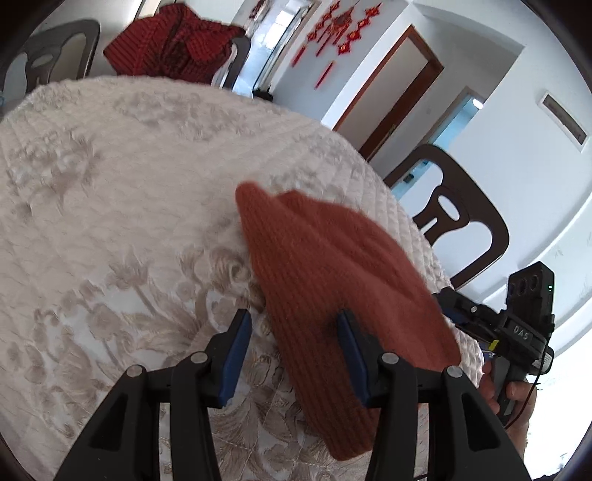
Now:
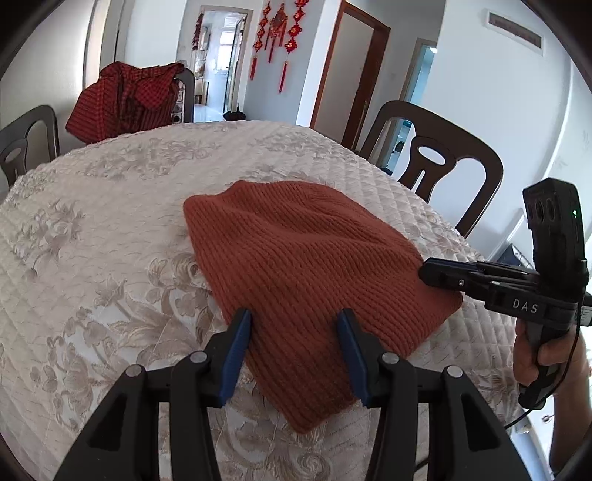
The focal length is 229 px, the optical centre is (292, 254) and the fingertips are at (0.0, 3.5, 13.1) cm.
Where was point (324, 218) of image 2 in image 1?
[369, 260]
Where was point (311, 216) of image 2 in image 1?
[358, 252]
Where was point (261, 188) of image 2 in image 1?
[315, 205]
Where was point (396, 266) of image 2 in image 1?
[414, 320]
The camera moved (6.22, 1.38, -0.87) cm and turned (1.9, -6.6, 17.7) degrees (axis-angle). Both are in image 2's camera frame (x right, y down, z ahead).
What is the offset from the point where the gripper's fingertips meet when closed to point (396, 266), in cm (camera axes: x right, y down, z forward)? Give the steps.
Match in image 1: (414, 320)
Lens distortion: too large to triangulate
Estimated depth ≈ 15.9 cm
Right of the camera ≈ 7.8 cm
Down from the camera ≈ 0.9 cm
Offset = (right, down, depth) − fingertips = (7.8, 0.9, 15.9) − (0.0, 3.5, 13.1) = (7.8, -2.6, 2.8) cm
Between the fingers? no
